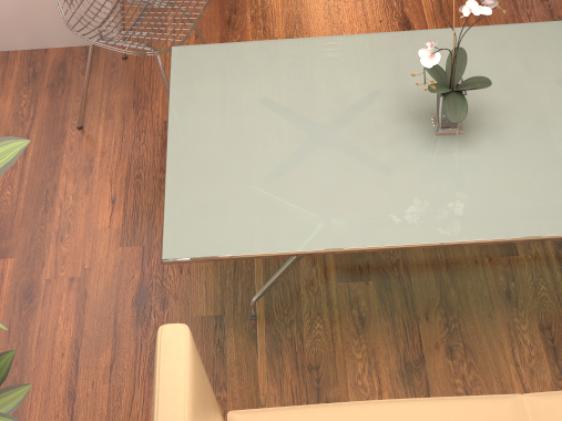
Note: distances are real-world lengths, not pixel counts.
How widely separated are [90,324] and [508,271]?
1407mm

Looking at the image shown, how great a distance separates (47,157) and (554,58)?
6.23 feet

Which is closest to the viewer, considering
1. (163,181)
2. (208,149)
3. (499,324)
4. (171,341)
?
(171,341)

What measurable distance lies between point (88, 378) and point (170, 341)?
38.9 inches

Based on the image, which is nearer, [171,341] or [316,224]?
[171,341]

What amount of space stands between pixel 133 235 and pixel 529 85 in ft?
4.73

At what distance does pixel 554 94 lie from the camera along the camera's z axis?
3043 millimetres

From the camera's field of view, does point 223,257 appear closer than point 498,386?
Yes

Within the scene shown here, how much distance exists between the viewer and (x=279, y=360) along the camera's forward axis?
10.1ft

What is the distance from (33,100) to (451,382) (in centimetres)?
208

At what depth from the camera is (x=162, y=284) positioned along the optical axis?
332 cm

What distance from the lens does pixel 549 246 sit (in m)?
3.36

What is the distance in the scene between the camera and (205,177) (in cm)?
286

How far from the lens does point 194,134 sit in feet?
9.82

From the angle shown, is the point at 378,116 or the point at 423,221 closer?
the point at 423,221

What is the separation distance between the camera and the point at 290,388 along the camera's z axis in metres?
3.02

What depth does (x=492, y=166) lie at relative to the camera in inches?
112

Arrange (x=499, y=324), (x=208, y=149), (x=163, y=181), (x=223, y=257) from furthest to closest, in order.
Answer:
(x=163, y=181), (x=499, y=324), (x=208, y=149), (x=223, y=257)

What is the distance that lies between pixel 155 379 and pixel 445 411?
78 cm

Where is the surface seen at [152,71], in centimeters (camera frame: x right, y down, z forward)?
(-54, -58, 410)

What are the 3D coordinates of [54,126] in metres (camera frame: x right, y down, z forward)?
(-0.90, -0.33, 3.89)

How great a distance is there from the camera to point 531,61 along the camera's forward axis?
3.15 metres

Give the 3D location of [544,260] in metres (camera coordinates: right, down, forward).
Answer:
(0.89, 0.17, 3.32)
